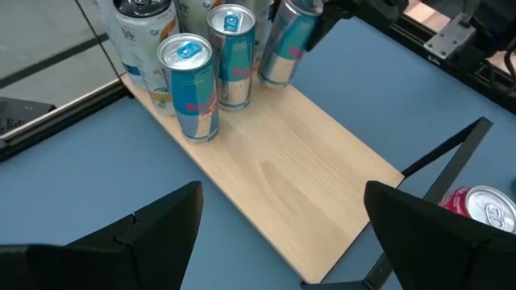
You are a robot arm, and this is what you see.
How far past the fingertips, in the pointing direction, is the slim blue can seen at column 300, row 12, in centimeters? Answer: 21 centimeters or so.
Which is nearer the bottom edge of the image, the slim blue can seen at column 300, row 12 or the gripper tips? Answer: The gripper tips are nearer the bottom of the image than the slim blue can seen at column 300, row 12.
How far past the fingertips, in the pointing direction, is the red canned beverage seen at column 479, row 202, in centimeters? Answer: 13 centimeters or so.
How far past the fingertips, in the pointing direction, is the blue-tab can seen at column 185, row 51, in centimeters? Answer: 17 centimeters or so.
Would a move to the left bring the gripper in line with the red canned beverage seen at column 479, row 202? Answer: nope
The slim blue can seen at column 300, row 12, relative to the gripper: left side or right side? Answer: Right, that's it.
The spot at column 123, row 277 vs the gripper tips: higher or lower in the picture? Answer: The spot at column 123, row 277 is lower in the picture.
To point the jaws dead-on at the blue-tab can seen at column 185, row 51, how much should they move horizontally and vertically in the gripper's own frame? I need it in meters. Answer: The in-plane displacement from the gripper axis to the blue-tab can seen at column 185, row 51 amounts to 0.08 meters to the left and 0.06 meters up.
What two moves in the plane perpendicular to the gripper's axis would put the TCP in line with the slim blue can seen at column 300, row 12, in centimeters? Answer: It's 3 centimeters to the right and 10 centimeters up.
